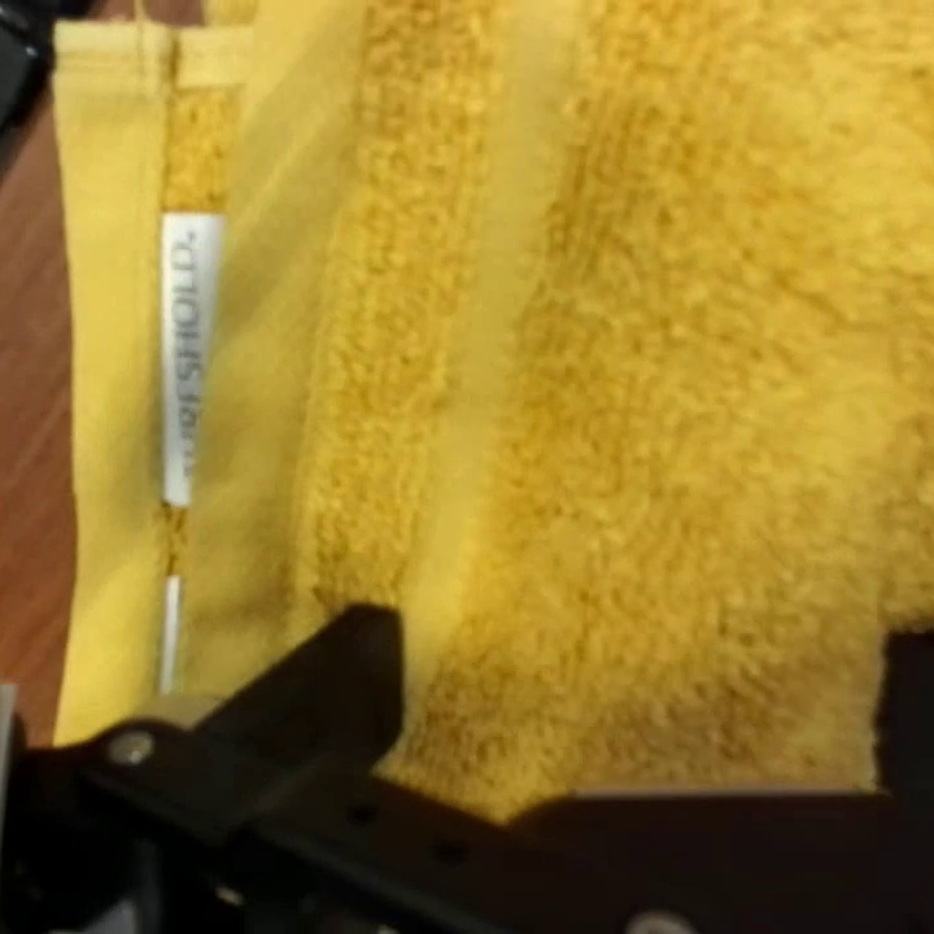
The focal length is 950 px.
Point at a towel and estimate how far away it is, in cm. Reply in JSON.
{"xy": [789, 443], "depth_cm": 12.9}
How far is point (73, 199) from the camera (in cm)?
14.6
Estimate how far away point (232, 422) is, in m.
0.149
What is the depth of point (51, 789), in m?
0.095
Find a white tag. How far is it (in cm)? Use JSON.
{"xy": [190, 231], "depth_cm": 14.4}
